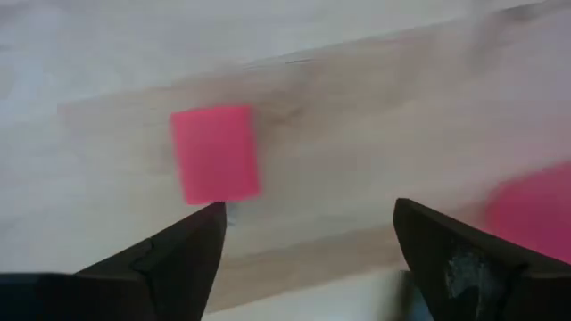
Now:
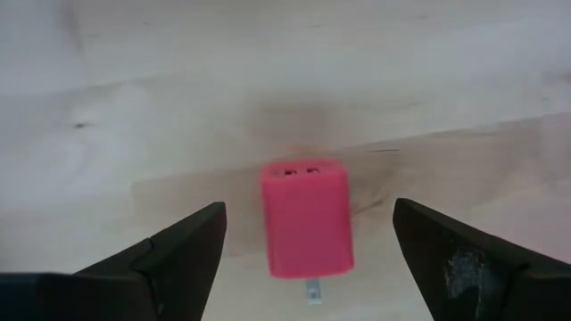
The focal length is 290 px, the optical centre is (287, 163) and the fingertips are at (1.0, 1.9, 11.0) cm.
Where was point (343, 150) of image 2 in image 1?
[258, 62]
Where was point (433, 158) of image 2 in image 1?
[343, 66]
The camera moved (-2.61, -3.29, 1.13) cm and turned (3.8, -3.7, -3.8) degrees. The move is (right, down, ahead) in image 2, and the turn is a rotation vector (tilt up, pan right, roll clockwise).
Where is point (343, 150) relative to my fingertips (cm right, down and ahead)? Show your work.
Match in image 1: (258, 62)
Lens distortion: small
Without the rotation = (258, 62) rotated by (-3.8, 3.7, 3.8) degrees = (283, 82)
Parallax in y = 82 - 150 = -68 px
Pixels from centre = 82 - 163 = -81 px
Depth = (focal length * move down - pixels from centre * move ahead) / parallax = (290 * (-3.29) - (-81) * 1.13) / (-68) = (-954.1 - (-91.53)) / (-68) = -862.57 / (-68) = 12.7 cm
Right of the camera = (x - centre x) * depth / focal length = (343 - 287) * 12.7 / 290 = 2.5 cm
Down from the camera = (y - centre y) * depth / focal length = (150 - 163) * 12.7 / 290 = -0.6 cm
From the fingertips = (right, down, depth) - fingertips = (2.5, -0.6, 12.7) - (1.0, 1.9, 11.0) = (1.5, -2.5, 1.7) cm
Between the fingers? no
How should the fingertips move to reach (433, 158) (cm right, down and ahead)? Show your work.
Match in image 1: (343, 66)
Lens distortion: small
Without the rotation = (343, 66) rotated by (-3.8, 3.7, 3.8) degrees = (367, 90)
Parallax in y = 90 - 158 = -68 px
Pixels from centre = 90 - 163 = -73 px
Depth = (focal length * move down - pixels from centre * move ahead) / parallax = (290 * (-3.29) - (-73) * 1.13) / (-68) = (-954.1 - (-82.49)) / (-68) = -871.61 / (-68) = 12.8 cm
Right of the camera = (x - centre x) * depth / focal length = (433 - 287) * 12.8 / 290 = 6.4 cm
Down from the camera = (y - centre y) * depth / focal length = (158 - 163) * 12.8 / 290 = -0.2 cm
From the fingertips = (right, down, depth) - fingertips = (6.4, -0.2, 12.8) - (1.0, 1.9, 11.0) = (5.4, -2.1, 1.8) cm
Between the fingers? no
